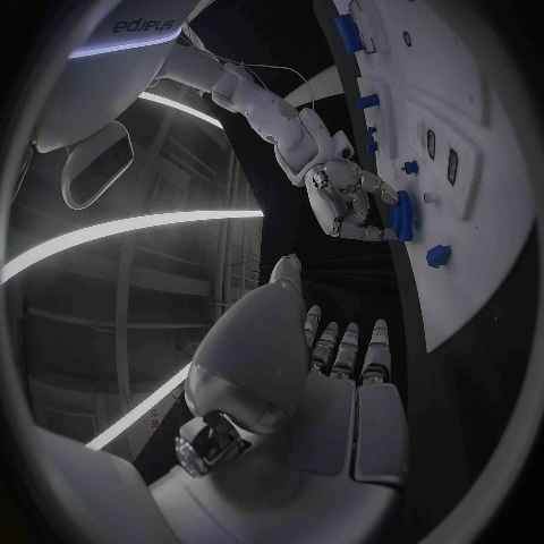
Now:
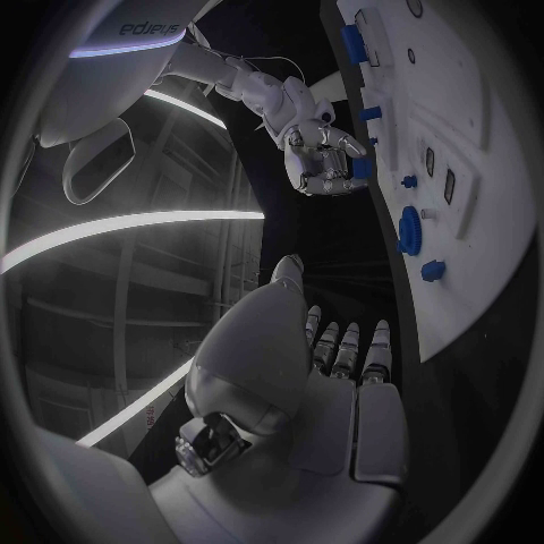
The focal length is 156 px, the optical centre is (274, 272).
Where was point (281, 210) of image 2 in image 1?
[280, 207]
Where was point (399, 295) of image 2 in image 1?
[402, 286]
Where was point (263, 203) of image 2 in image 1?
[262, 201]
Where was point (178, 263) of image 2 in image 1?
[178, 265]
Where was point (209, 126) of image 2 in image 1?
[205, 126]
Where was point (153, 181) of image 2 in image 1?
[151, 184]
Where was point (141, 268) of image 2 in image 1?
[141, 271]
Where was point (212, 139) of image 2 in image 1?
[208, 139]
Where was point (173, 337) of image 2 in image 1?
[175, 339]
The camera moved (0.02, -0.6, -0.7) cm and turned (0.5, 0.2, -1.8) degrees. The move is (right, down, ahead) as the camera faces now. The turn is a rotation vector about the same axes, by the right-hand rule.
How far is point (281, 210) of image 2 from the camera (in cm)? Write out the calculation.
Same point in image 1: (280, 207)
Lens distortion: too large to triangulate
Depth ≈ 154.3 cm
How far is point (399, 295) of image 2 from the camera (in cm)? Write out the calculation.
Same point in image 1: (402, 286)
Lens distortion: too large to triangulate
Depth ≈ 30.4 cm
